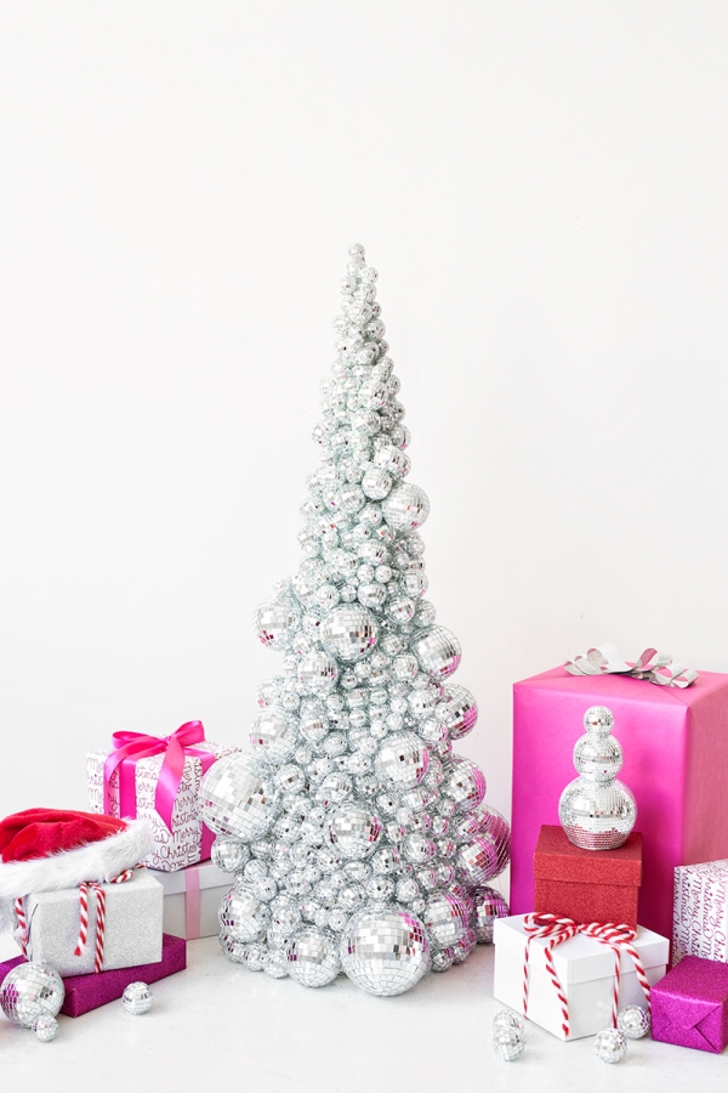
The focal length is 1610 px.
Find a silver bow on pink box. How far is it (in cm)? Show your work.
Location: (633, 668)
Edges: (567, 661), (697, 674)
Apparent size = √((697 − 567)² + (674 − 661)²) = 131 px
True size ≈ 16.2 cm
Depth = focal length × true size ÷ apparent size = 1610 × 16.2 ÷ 131 = 199.1 cm
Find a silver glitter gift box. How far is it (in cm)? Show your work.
Location: (118, 933)
Edges: (29, 935), (161, 917)
Apparent size = √((161 − 29)² + (935 − 917)²) = 133 px
True size ≈ 14.8 cm
Depth = focal length × true size ÷ apparent size = 1610 × 14.8 ÷ 133 = 179.2 cm
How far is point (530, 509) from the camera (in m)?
2.272
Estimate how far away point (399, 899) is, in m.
1.851
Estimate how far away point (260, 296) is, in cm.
231.4
